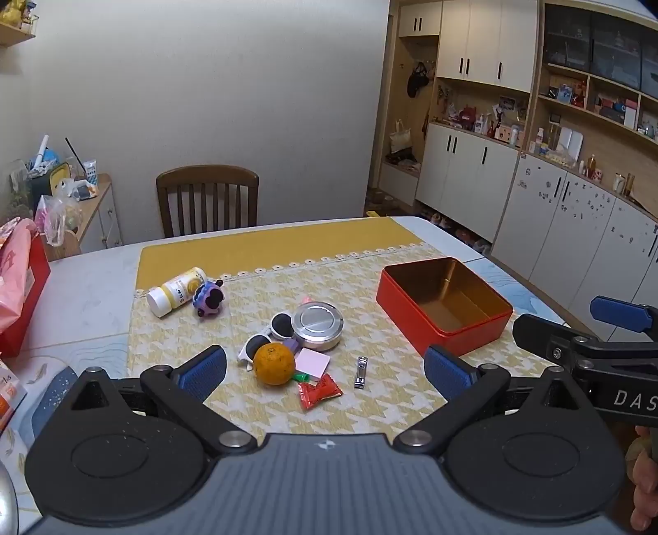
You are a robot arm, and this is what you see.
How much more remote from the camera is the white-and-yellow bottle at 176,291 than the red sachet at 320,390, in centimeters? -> 9.8 cm
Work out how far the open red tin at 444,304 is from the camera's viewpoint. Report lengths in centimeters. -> 55.6 cm
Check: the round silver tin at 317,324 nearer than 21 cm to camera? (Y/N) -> N
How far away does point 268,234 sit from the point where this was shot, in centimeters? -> 72.9 cm
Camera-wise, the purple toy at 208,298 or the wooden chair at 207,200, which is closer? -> the purple toy
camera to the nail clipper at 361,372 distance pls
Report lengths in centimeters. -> 40.5 cm
